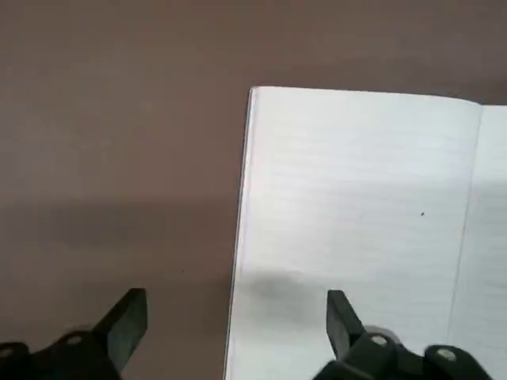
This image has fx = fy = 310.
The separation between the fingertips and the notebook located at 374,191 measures 11.2cm.
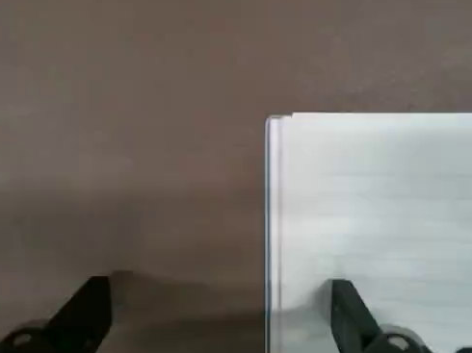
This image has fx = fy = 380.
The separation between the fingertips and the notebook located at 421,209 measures 8.5cm.
